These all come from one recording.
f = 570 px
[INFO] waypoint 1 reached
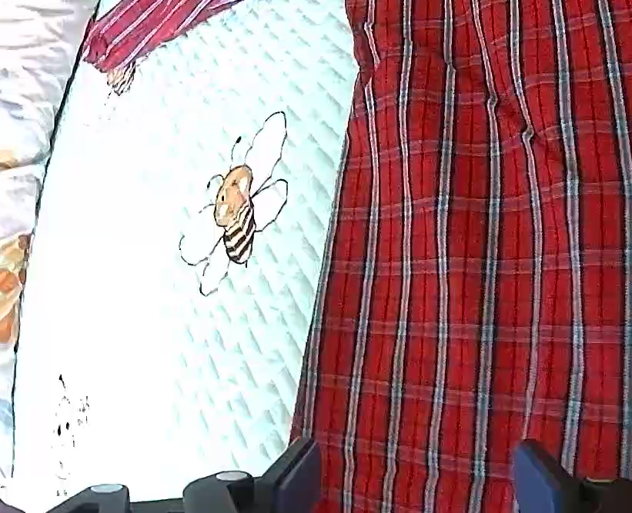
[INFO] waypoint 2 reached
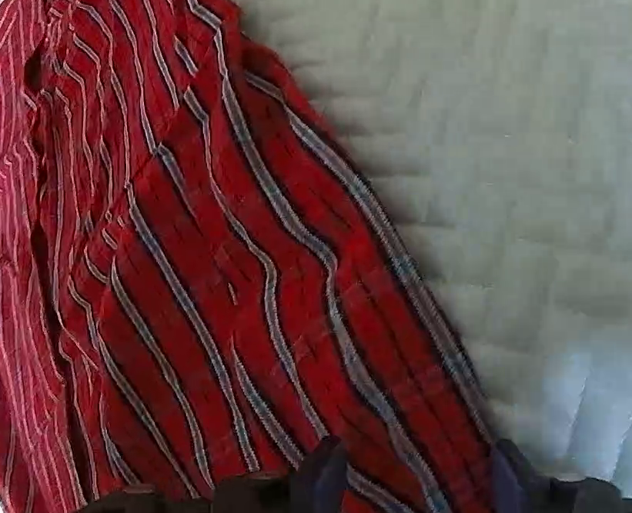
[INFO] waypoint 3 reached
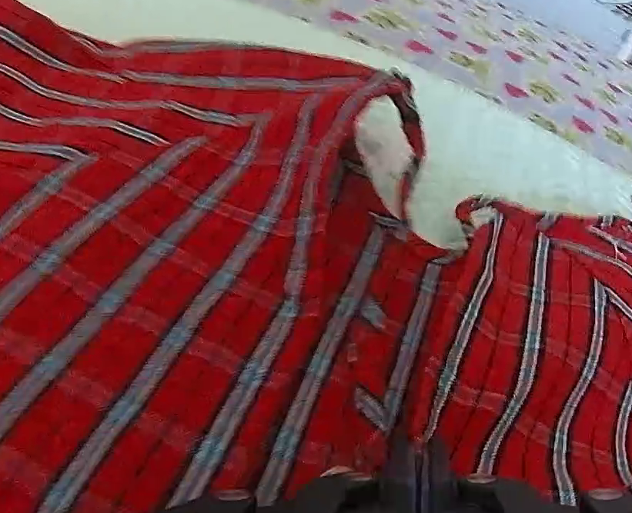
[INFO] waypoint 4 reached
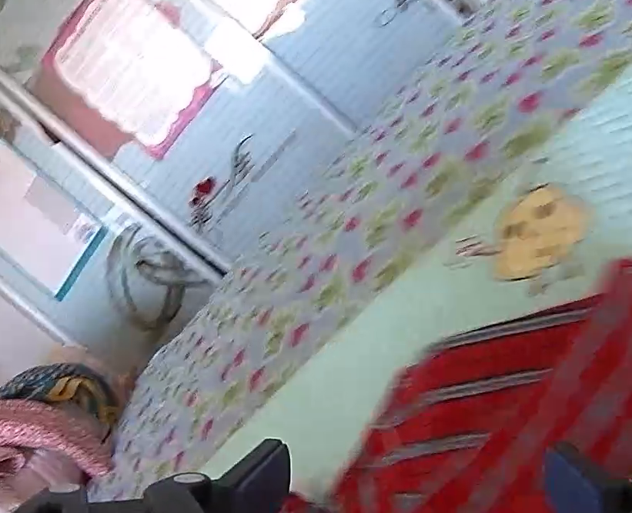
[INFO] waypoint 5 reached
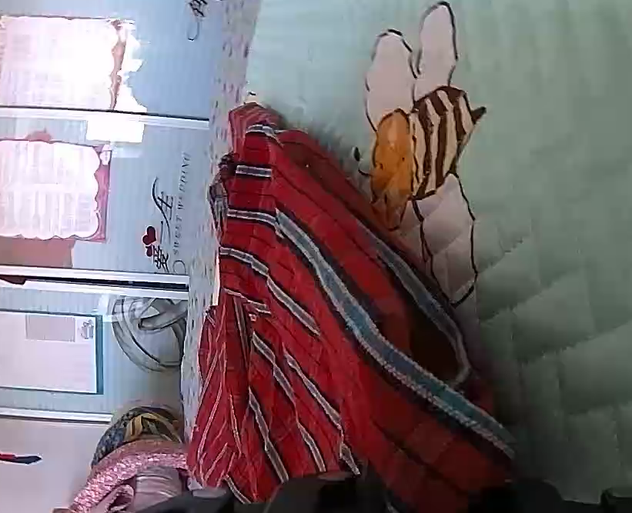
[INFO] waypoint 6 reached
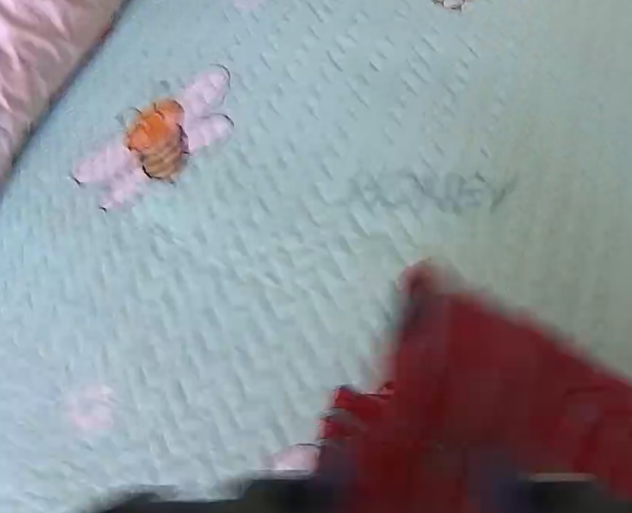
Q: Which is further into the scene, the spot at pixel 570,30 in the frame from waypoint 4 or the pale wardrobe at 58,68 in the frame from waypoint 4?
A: pale wardrobe at 58,68 in the frame from waypoint 4
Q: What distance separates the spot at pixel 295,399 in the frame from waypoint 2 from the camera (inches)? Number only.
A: 7.2
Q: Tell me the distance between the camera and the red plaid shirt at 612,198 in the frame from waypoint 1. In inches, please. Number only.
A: 7.8
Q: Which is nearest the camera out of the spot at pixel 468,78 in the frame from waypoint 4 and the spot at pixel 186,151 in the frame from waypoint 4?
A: spot at pixel 468,78 in the frame from waypoint 4
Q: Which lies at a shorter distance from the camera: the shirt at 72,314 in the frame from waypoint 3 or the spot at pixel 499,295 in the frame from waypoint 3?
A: shirt at 72,314 in the frame from waypoint 3
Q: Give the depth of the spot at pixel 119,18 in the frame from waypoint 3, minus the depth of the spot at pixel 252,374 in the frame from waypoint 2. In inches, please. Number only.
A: 4.7
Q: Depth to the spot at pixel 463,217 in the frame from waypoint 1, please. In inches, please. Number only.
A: 9.9
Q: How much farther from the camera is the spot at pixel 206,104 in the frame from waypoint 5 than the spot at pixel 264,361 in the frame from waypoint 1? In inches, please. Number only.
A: 72.1
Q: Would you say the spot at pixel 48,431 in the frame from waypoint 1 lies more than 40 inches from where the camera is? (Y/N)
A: N
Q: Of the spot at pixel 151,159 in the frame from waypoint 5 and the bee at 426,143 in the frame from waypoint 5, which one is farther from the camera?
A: spot at pixel 151,159 in the frame from waypoint 5
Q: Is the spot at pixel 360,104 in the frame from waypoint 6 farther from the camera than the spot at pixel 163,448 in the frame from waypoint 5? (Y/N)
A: N
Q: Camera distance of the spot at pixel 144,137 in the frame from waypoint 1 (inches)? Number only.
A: 22.4
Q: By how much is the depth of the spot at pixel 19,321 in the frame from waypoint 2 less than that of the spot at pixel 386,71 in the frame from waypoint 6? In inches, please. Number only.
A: 4.1
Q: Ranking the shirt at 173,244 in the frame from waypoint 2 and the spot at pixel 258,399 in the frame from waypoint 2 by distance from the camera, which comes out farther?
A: shirt at 173,244 in the frame from waypoint 2
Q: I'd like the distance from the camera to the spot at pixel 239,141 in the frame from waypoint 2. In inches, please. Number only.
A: 8.8
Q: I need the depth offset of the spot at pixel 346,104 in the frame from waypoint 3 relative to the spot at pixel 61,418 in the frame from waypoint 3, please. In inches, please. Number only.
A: 4.2
